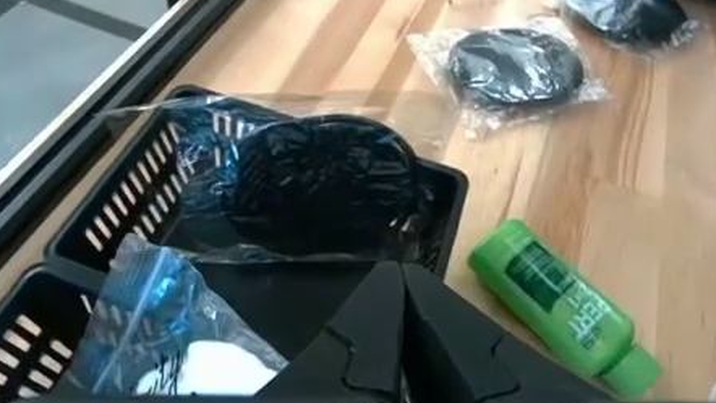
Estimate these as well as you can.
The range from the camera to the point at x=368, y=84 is 14.6 inches.
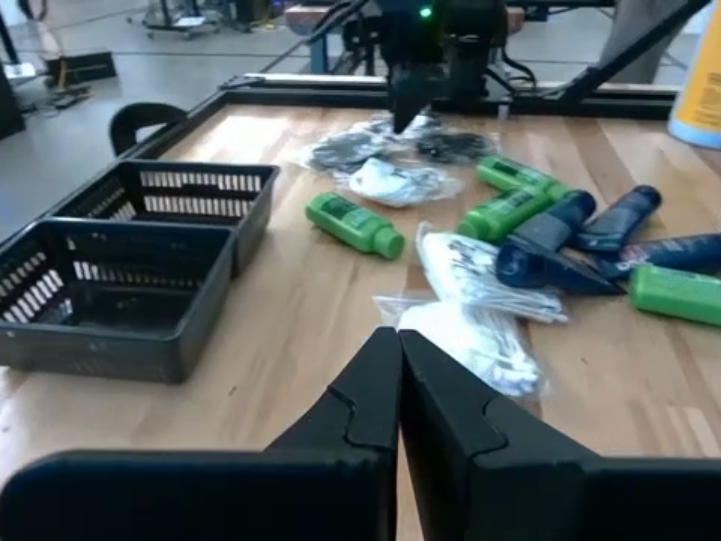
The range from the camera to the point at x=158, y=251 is 14.3 inches.
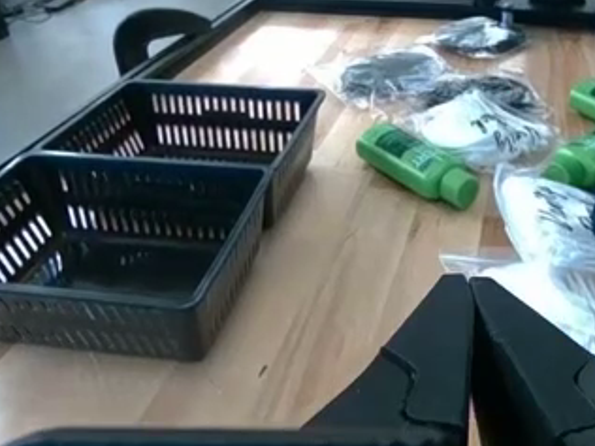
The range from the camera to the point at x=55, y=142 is 16.6 inches.
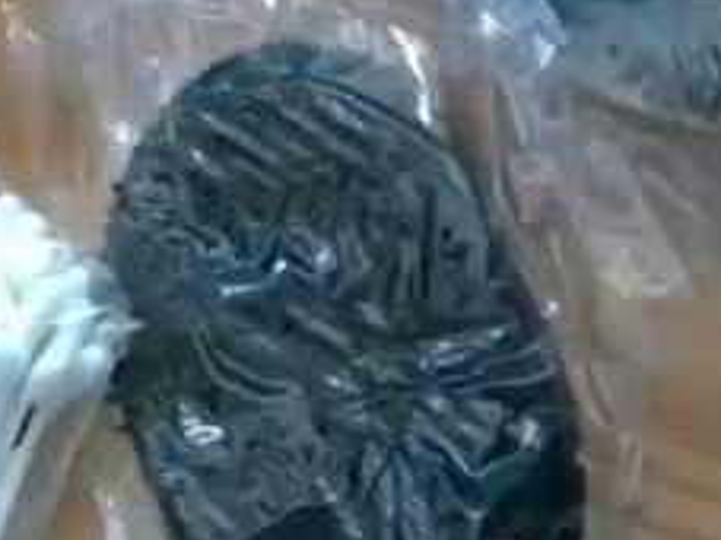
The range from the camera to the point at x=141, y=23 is 6.3 inches.
